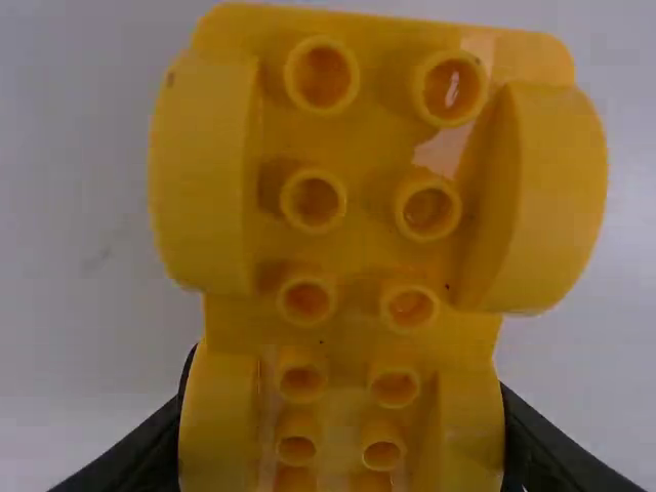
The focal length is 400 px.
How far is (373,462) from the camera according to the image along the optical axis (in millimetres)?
77

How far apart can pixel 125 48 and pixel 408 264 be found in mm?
81

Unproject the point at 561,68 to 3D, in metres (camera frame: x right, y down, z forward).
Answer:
(0.033, -0.027, 0.058)

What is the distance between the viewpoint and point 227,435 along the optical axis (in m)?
0.064

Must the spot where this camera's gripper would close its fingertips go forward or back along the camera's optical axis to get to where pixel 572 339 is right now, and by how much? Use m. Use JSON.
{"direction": "forward", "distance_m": 0.030}

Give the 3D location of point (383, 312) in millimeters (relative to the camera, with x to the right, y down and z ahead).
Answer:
(7, 10, 63)

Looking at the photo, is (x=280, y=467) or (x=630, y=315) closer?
(x=280, y=467)

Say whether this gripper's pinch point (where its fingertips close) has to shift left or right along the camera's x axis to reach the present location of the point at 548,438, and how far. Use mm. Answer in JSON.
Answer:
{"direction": "right", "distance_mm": 33}

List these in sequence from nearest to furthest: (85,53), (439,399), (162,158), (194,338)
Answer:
(162,158) < (439,399) < (85,53) < (194,338)

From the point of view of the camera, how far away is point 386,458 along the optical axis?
0.078 meters

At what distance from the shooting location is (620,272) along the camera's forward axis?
0.117 metres

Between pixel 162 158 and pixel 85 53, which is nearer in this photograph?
pixel 162 158

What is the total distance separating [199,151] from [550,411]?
140 mm

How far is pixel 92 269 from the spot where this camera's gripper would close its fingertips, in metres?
0.074

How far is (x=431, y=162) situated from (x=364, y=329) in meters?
0.029

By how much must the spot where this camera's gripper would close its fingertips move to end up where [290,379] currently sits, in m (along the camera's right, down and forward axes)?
(-0.009, -0.011, -0.024)

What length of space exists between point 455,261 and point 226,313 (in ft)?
0.126

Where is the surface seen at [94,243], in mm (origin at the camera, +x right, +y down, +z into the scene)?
(-64, -2, 105)

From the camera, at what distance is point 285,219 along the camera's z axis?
0.197 ft

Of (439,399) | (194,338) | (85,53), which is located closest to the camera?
(439,399)

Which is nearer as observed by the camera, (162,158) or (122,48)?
(162,158)

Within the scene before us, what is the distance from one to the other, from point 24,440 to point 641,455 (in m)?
0.209

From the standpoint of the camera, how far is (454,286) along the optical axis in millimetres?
65

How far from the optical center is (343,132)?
0.057m

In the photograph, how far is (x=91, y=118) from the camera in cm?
9.4

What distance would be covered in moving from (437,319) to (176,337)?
0.264 ft

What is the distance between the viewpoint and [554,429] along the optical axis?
6.6 cm
